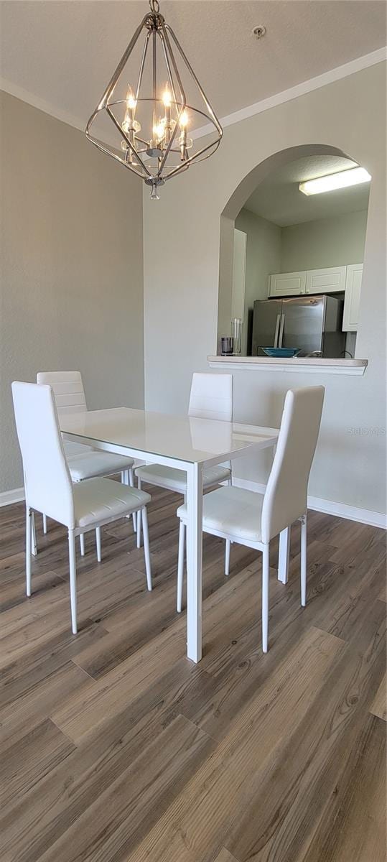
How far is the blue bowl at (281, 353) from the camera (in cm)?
304.1
